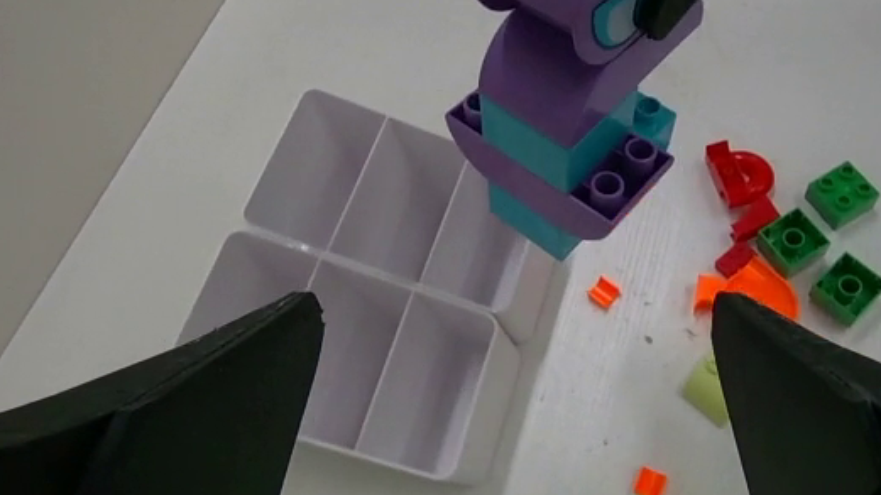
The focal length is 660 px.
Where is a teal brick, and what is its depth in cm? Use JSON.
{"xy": [555, 242], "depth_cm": 21.5}
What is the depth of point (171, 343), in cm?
49.9
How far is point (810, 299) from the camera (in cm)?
41.9
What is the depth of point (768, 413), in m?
0.12
